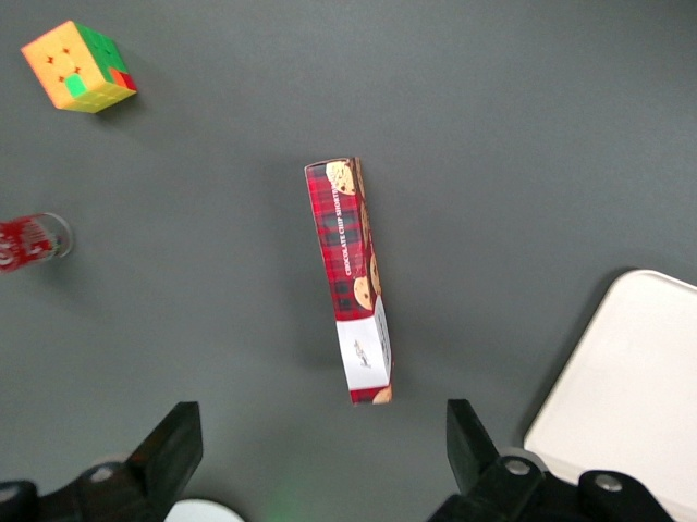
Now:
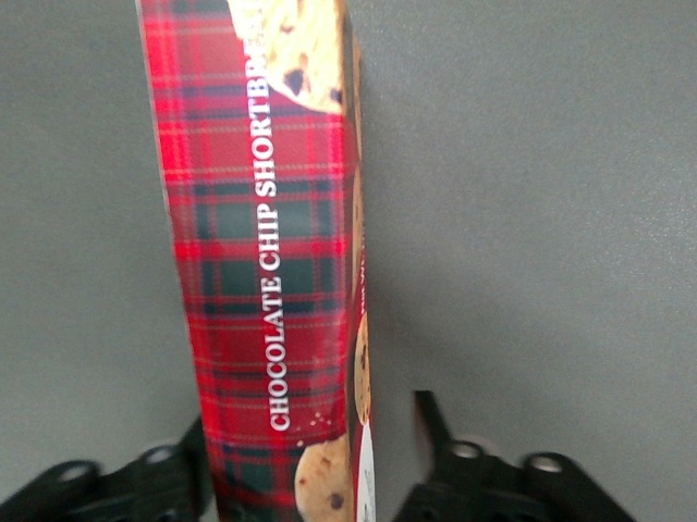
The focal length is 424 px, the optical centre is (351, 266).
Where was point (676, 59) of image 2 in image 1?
[476, 143]
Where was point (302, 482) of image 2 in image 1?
[355, 289]
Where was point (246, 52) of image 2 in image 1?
[331, 184]
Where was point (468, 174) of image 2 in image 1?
[406, 195]
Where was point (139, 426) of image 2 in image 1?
[288, 313]
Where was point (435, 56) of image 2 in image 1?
[386, 154]
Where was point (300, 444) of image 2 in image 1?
[354, 278]
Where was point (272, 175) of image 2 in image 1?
[340, 210]
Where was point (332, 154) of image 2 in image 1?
[353, 203]
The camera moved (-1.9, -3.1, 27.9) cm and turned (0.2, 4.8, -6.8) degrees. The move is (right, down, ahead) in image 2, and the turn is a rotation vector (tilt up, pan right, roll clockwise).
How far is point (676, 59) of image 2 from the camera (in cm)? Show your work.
In image 1: (476, 143)
Lens distortion: small
Without the rotation = (476, 143) rotated by (-0.2, -4.8, 6.8) degrees = (451, 161)
Shift in x = 451 − 676 = -225 px
Pixels from centre = 451 − 351 = 100 px
Depth = (focal length × move right − pixels from centre × move ahead) / shift = (424 × (-1.9) − 100 × 27.9) / (-225) = (-805.6 − 2790) / (-225) = -3595.6 / (-225) = 16.0 cm
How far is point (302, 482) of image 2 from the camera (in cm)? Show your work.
In image 1: (355, 289)
Lens distortion: small
Without the rotation = (355, 289) rotated by (-0.2, -4.8, 6.8) degrees = (317, 289)
Shift in y = 289 − 482 = -193 px
Pixels from centre = 289 − 266 = 23 px
Depth = (focal length × move down − pixels from centre × move ahead) / shift = (424 × (-3.1) − 23 × 27.9) / (-193) = (-1314.4 − 641.7) / (-193) = -1956.1 / (-193) = 10.1 cm
